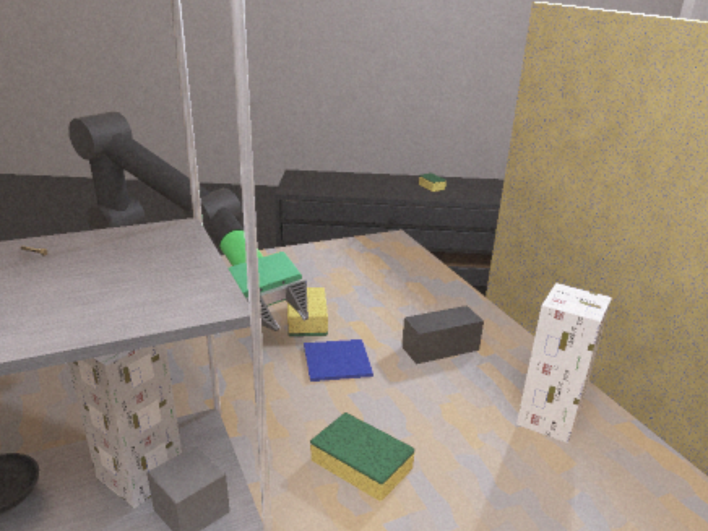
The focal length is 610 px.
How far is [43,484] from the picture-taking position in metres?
0.689

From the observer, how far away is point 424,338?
36.49 inches

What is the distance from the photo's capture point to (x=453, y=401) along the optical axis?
86.2cm

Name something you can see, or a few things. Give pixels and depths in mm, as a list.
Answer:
- block (442, 333): 937 mm
- sponge (315, 315): 992 mm
- tile (336, 359): 937 mm
- box (127, 418): 616 mm

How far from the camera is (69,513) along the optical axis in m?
0.652

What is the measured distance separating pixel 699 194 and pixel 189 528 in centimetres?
93.9

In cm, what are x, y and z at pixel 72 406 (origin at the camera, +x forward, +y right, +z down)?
(83.0, -38.7, 19.5)

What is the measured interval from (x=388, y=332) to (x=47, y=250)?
1.874ft

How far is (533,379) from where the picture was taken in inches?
30.74

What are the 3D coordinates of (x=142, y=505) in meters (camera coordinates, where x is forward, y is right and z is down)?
(0.665, -0.236, 0.269)

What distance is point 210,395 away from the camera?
86.0 cm

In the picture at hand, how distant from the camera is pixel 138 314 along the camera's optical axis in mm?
505

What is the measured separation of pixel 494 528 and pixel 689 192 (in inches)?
27.54

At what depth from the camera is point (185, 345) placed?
97.4 cm
